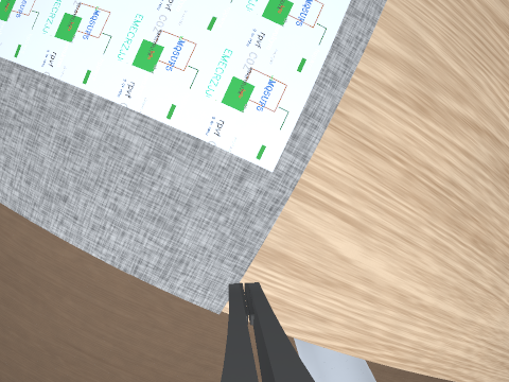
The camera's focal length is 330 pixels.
Along the tool axis, the spot at pixel <317, 17> sits beyond the tool tip by 11.8 centimetres.
Along the tool axis, the spot at pixel <277, 257> sits beyond the tool tip by 12.3 centimetres.
Along the tool axis, the spot at pixel <129, 111> sits beyond the tool tip by 12.3 centimetres.
The side offset from the fingertips to the spot at pixel <317, 17> works out to 6.6 centimetres right.
In the wrist camera view, aligning the jaws with the spot at pixel <129, 111> takes a move of 7.3 centimetres left and 7.2 centimetres up.
Centering the tool tip on the spot at pixel <277, 257> calls for a sideways translation of 4.0 centimetres right.
